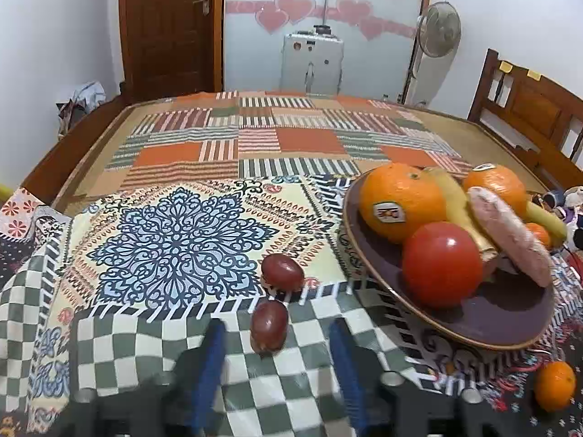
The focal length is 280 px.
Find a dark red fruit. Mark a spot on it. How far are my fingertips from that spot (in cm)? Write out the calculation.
Where the fingertips would meet: at (279, 327), depth ≈ 13.1 cm
Dark red fruit: at (268, 325), depth ≈ 13.8 cm
Ahead = object depth − fingertip depth = 13.8 − 13.1 = 0.7 cm
Right of the fingertips ≈ -0.5 cm
Down from the fingertips ≈ 0.1 cm
Total distance = √(ahead² + right² + down²) = √(0.7² + (-0.5)² + 0.1²) = 0.9 cm
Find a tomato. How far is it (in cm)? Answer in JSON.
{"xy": [443, 264], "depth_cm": 12.6}
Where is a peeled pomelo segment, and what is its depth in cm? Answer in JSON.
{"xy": [511, 241], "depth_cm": 13.2}
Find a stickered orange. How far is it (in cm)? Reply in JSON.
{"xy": [402, 203], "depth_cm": 15.6}
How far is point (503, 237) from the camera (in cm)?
13.6
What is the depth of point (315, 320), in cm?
15.7
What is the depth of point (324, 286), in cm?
17.3
